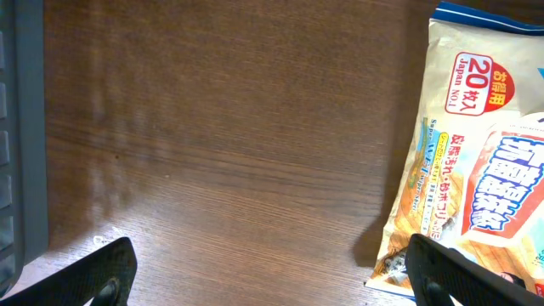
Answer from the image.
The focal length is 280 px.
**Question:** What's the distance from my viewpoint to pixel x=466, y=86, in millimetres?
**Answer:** ~176 mm.

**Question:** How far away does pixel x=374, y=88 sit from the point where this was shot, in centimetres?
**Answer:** ~21.9 cm.

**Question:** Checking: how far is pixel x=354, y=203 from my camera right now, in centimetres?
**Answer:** ~24.0 cm.

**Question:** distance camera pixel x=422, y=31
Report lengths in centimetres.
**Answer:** ~20.7 cm.

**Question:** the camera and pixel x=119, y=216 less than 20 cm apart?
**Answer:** No.

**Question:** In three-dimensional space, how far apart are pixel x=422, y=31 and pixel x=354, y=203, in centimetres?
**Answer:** ~14.6 cm.

